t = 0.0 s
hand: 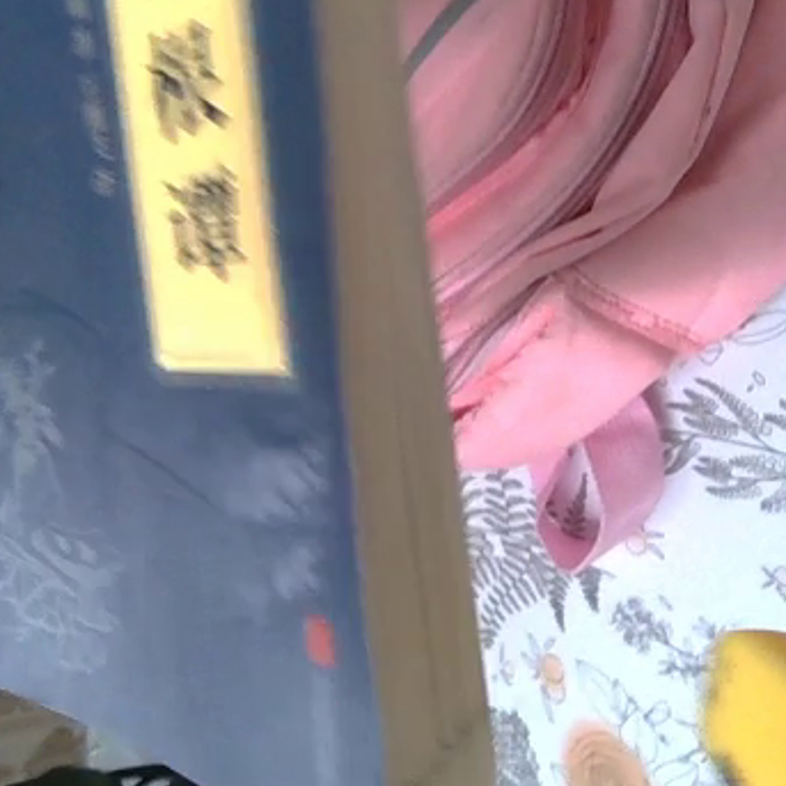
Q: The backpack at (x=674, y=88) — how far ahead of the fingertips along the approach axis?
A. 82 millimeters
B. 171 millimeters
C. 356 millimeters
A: B. 171 millimeters
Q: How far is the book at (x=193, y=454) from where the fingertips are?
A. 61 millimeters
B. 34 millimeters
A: A. 61 millimeters
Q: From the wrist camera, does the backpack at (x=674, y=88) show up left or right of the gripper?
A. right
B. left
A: A. right
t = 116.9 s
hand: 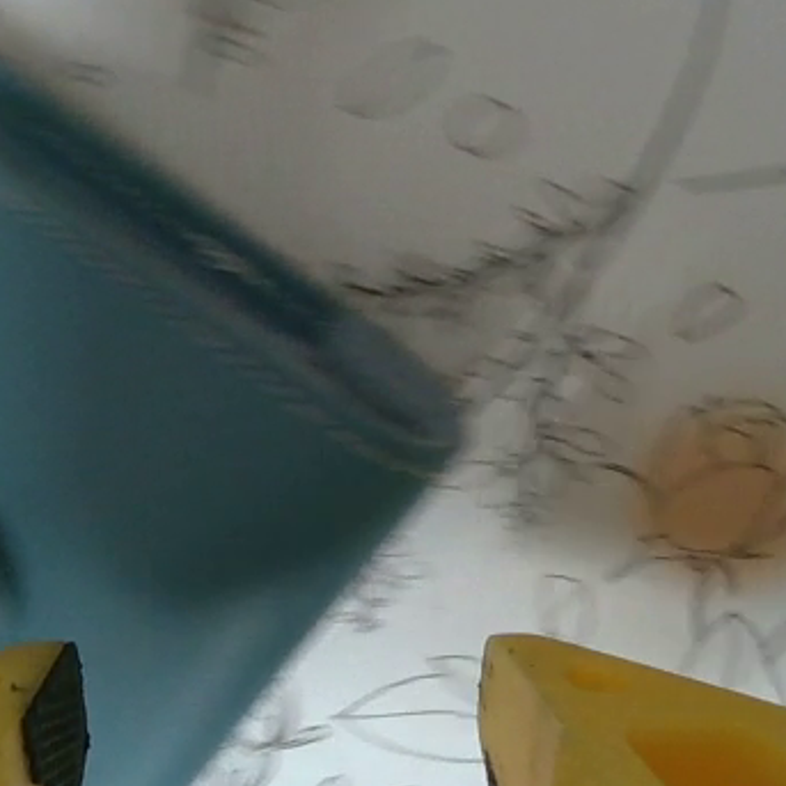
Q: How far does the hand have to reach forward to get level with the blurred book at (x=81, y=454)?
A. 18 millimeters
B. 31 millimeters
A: A. 18 millimeters
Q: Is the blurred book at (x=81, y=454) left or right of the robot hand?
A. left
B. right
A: A. left
